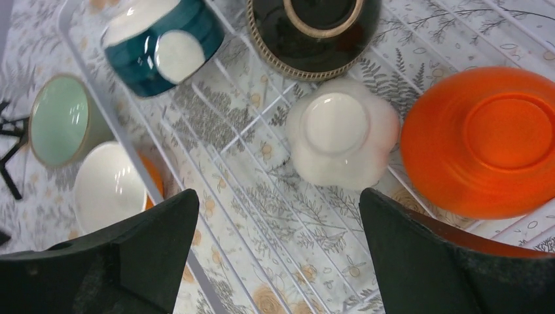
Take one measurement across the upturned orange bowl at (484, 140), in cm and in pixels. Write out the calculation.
True size ≈ 10.5 cm
Opposite edges: (477, 67), (477, 218)
Apparent size = 218 - 67 = 151 px
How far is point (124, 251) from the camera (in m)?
0.080
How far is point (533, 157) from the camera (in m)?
0.157
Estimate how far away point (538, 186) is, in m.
0.164
